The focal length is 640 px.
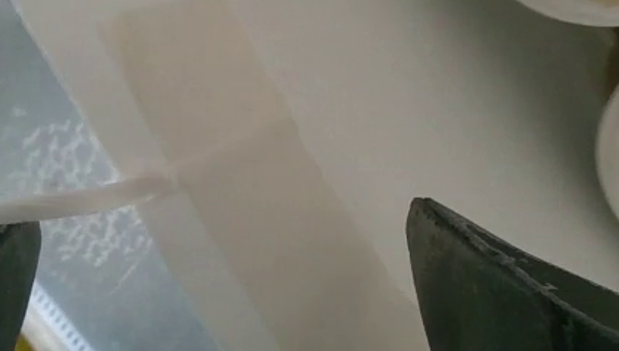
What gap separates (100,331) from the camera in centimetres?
70.2

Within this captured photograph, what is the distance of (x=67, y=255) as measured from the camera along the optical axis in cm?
67.5

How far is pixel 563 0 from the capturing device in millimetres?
194

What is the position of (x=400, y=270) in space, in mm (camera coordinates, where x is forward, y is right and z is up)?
(170, 23, -24)

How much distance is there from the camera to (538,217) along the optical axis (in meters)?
0.218

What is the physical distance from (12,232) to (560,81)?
0.201m

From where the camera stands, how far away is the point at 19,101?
1.988 ft

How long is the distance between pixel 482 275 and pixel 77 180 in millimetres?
555

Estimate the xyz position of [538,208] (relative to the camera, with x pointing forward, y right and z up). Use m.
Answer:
(0.219, 0.074, -0.010)

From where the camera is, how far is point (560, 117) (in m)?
0.240

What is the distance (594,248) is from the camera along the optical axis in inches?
8.73

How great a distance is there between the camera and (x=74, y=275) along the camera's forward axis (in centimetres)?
68.2

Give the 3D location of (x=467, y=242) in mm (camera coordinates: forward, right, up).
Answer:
(119, 28, -12)

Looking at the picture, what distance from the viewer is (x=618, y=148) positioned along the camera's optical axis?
212mm
